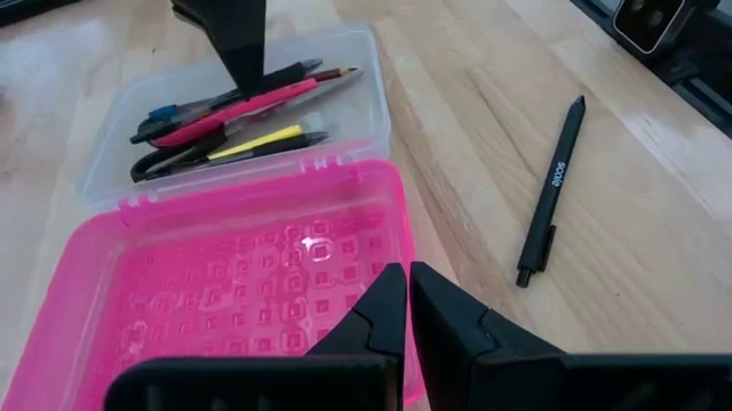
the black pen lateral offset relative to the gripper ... right: 3.9 in
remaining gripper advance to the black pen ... 4.5 in
